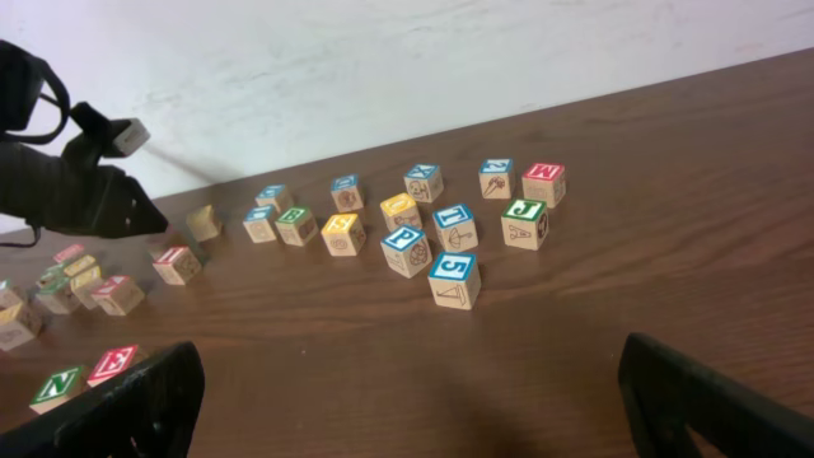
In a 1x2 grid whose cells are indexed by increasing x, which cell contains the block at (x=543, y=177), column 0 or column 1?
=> column 1
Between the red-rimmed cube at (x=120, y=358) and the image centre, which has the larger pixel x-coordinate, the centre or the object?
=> the centre
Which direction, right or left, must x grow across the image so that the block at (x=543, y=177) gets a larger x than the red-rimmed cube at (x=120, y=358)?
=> right
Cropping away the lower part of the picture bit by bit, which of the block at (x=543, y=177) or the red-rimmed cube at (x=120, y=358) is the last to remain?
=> the block
